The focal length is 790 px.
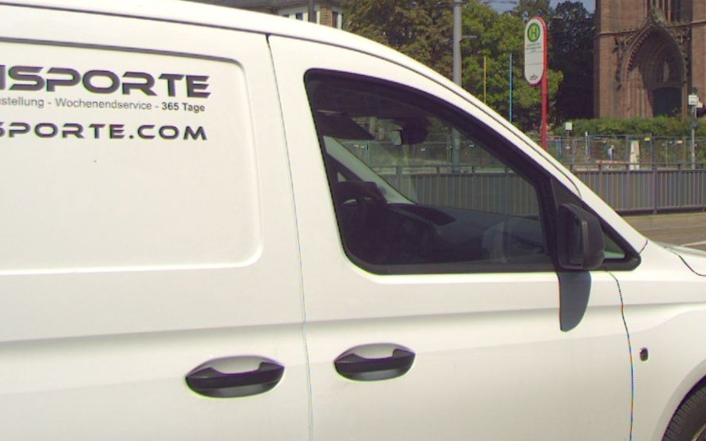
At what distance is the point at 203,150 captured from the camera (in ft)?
5.92

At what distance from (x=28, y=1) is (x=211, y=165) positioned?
53cm

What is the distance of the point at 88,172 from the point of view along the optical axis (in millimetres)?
1653

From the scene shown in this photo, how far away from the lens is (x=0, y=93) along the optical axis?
5.40 feet

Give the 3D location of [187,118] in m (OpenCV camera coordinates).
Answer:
(-0.38, -0.23, 1.80)

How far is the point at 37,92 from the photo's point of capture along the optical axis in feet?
5.51

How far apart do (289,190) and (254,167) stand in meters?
1.29

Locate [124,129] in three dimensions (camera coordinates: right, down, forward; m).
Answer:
(-0.50, -0.19, 1.73)

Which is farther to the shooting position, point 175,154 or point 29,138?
point 175,154

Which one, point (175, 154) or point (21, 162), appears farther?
point (175, 154)

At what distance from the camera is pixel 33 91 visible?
171cm

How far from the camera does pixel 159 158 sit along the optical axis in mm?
1730

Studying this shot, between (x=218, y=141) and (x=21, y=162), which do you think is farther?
(x=218, y=141)

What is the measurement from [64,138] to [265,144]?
456mm

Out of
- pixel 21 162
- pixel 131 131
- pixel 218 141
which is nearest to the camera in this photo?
pixel 21 162

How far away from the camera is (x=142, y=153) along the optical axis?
1.73 meters

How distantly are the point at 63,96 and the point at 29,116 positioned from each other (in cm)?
9

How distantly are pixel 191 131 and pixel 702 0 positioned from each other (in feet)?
233

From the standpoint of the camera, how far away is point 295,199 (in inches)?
123

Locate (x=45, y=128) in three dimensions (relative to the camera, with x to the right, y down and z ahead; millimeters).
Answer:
(-634, -184, 1628)

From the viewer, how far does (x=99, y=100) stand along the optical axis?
1.74 metres

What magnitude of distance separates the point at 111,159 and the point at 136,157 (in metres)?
0.10

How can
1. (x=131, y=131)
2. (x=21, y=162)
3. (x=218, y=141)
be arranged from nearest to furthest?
(x=21, y=162), (x=131, y=131), (x=218, y=141)
